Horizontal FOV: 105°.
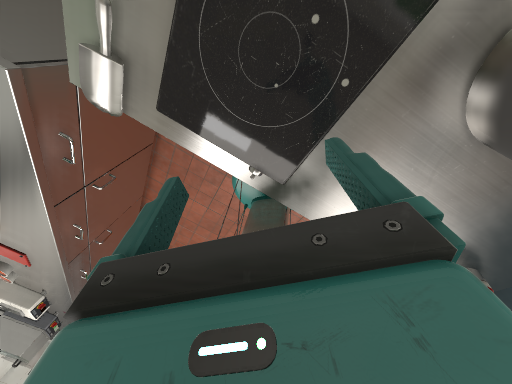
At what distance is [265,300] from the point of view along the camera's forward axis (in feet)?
0.157

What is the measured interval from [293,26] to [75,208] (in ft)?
4.139

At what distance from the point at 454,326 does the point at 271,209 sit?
1.244 m

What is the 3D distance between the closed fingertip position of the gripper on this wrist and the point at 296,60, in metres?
0.218

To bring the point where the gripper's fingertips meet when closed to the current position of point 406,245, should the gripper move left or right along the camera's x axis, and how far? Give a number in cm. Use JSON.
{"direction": "right", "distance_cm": 4.2}

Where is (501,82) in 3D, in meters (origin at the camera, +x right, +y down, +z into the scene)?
(0.314, -0.140, 0.253)

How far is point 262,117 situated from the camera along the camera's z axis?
0.334m

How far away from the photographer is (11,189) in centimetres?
77.8

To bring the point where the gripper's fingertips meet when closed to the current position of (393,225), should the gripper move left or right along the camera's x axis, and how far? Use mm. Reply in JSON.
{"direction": "right", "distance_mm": 42}

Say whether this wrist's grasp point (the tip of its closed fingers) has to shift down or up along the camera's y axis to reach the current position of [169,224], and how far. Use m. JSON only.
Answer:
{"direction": "down", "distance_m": 0.038}

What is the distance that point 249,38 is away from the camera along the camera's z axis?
10.79 inches

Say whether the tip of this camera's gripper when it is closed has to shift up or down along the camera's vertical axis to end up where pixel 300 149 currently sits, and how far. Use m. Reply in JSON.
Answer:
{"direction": "up", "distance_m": 0.059}

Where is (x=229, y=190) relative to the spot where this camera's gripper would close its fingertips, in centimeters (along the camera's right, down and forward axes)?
(-22.6, 0.4, 155.8)

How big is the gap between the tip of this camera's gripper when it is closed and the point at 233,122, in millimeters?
227

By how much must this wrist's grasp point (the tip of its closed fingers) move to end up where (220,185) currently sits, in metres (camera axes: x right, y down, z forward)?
(-0.301, -0.039, 1.545)

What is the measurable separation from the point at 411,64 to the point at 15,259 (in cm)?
201.2

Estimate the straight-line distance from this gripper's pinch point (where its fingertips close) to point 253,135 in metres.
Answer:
0.221

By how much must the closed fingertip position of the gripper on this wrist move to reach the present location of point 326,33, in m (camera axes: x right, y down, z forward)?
(0.094, -0.187, 0.103)

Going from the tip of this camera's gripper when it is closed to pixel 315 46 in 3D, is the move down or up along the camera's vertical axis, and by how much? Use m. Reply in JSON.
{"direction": "up", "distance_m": 0.178}

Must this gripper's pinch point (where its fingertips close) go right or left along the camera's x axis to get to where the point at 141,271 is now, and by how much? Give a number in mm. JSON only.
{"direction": "left", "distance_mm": 35}
